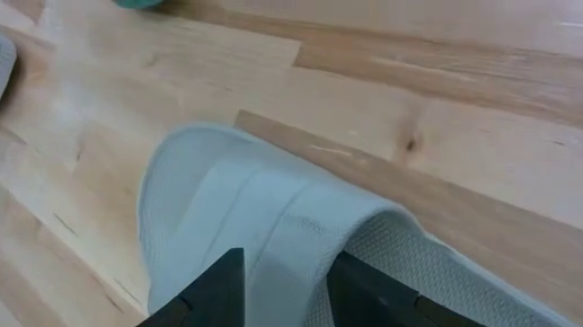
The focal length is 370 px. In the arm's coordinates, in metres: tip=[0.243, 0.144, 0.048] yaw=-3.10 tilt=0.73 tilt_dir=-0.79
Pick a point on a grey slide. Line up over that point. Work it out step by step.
Grey slide: at (232, 195)
Spot straight below the gripper: (308, 262)
Gap right in the image ≈ -0.038 m
Gap up in the image ≈ 0.027 m
Image right, in the arm's axes = (cos(yaw), sin(yaw)) = (cos(-3.10), sin(-3.10)) = (-0.999, -0.042)
Image up, in the arm's axes = (-sin(yaw), cos(yaw)) = (0.042, -0.999)
Move = gap right × image right + gap up × image up = -0.038 × (-0.999, -0.042) + 0.027 × (0.042, -0.999) = (0.039, -0.025) m
Goal = tip + move = (0.243, 0.144) + (0.039, -0.025) = (0.282, 0.119) m
Distance to move = √(0.039² + (-0.025)²) = 0.046 m
Lined up before moving (within 0.02 m)? 0.046 ≥ 0.02, so no
